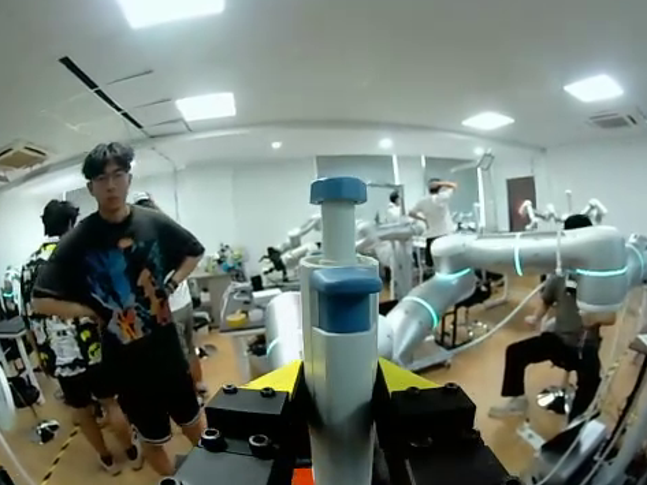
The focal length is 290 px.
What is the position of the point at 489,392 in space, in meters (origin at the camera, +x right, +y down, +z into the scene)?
(1.228, 1.121, 1.703)

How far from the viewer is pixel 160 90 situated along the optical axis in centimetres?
203.7

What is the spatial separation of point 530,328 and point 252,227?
14.744ft

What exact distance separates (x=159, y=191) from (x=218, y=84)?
3.168 meters

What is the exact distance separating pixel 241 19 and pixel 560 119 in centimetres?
426.1

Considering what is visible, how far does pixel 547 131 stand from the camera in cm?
358.5

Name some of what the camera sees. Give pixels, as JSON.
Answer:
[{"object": "white pipette", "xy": [341, 347]}]

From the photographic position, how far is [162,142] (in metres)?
3.186

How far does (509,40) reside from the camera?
1.459 meters

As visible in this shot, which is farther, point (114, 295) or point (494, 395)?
point (494, 395)

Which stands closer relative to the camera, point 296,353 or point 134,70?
point 296,353

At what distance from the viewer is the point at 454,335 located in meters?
2.544

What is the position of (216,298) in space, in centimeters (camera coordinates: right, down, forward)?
(-141.0, 72.8, 360.4)

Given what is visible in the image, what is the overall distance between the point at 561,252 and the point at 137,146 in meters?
4.134

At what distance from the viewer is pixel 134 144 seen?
305.8 cm

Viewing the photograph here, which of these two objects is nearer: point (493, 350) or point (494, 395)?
point (494, 395)

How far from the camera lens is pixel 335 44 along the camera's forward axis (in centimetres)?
180.7

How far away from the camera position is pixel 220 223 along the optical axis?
4867 mm
